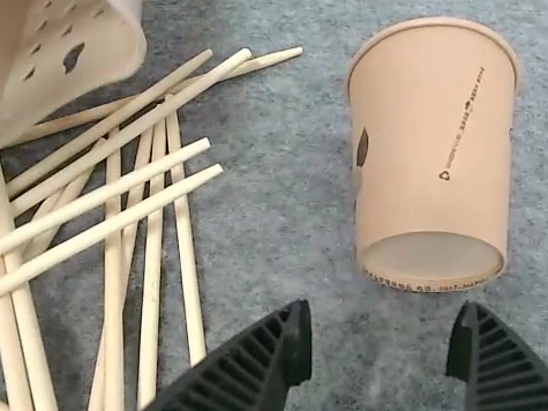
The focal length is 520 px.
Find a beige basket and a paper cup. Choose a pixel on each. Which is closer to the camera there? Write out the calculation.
Beige basket: pixel (55, 2), depth ≈ 22.7 cm
Paper cup: pixel (433, 82), depth ≈ 17.7 cm
Compare the depths: 17.7 < 22.7
Closer: paper cup
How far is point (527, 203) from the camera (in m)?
0.231
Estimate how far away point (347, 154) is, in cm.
23.6
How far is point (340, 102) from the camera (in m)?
0.252
